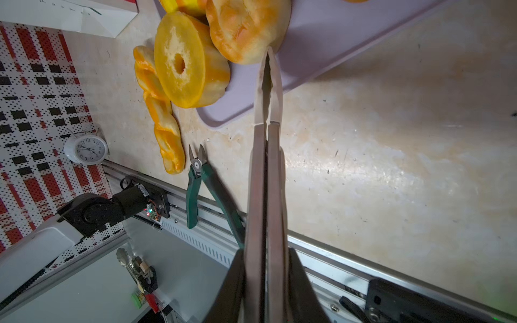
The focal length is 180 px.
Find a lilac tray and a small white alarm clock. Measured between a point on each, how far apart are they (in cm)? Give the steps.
Lilac tray: pixel (334, 28), depth ≈ 15.1 cm
Small white alarm clock: pixel (85, 149), depth ≈ 51.2 cm
Offset across the image ≈ 56.9 cm
Depth offset = 51.2 - 15.1 = 36.1 cm
Straight-line distance = √(offset across the image² + depth offset²) = √(56.9² + 36.1²) = 67.4 cm
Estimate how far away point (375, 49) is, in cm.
14.2
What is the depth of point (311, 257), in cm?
23.6
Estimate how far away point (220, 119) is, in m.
0.254
